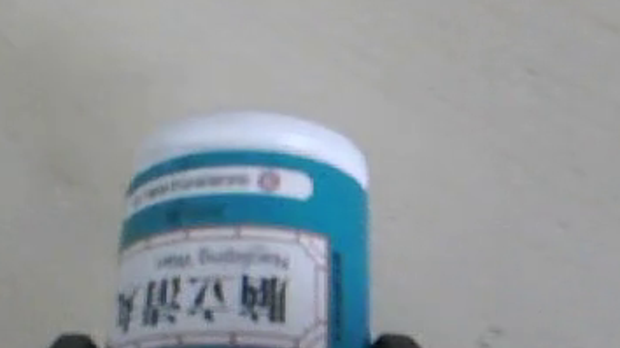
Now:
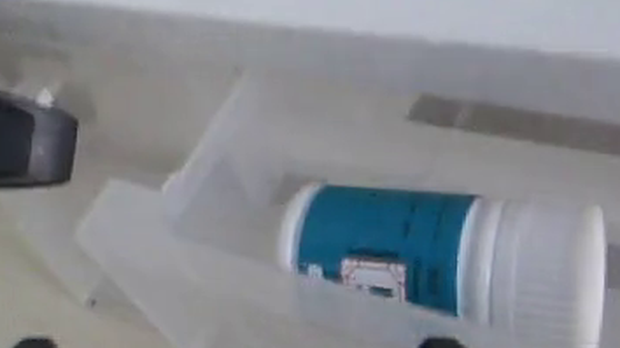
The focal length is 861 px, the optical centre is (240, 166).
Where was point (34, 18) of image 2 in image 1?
out of view
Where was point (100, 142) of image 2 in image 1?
out of view
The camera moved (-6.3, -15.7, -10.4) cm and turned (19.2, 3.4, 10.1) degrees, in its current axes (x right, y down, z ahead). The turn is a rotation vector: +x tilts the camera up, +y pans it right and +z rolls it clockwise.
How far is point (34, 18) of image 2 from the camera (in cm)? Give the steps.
Match in image 1: out of view, so can't triangulate
Depth by eye ≈ 24.6 cm
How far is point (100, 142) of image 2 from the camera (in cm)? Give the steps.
Match in image 1: out of view, so can't triangulate
Depth by eye ≈ 33.5 cm
